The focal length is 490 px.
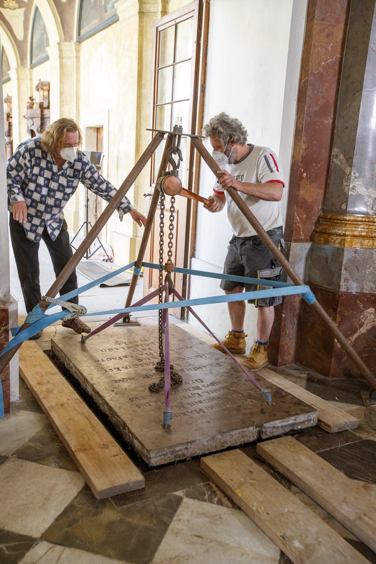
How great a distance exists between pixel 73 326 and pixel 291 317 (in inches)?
70.2

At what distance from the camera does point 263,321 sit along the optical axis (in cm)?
341

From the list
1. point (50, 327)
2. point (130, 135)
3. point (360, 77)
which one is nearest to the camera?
point (360, 77)

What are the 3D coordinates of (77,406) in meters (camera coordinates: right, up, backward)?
(-0.60, -0.69, -2.67)

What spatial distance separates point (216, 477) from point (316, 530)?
0.49m

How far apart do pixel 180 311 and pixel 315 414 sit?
2.45m

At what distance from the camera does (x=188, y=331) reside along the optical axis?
177 inches

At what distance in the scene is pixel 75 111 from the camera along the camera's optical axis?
9.85 m

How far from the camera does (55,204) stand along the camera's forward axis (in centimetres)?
365

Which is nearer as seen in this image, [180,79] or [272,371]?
[272,371]

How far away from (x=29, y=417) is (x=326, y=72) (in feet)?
9.50

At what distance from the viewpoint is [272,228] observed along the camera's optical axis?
3289 mm

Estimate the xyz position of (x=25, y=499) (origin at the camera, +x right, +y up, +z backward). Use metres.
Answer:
(-0.66, -0.88, -1.98)

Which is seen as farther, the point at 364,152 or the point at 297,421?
the point at 364,152

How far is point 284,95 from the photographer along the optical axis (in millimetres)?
3426

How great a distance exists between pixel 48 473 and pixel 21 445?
0.29 meters

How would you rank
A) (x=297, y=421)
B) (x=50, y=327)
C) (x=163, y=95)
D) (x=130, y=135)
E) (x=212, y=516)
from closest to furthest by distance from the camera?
(x=212, y=516), (x=297, y=421), (x=50, y=327), (x=163, y=95), (x=130, y=135)

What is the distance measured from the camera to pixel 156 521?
189cm

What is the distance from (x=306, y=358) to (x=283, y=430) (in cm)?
114

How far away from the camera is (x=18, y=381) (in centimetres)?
281

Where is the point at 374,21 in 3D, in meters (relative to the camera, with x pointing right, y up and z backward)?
(1.21, 1.69, -3.15)

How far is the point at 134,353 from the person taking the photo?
331cm

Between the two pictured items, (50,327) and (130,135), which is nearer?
(50,327)
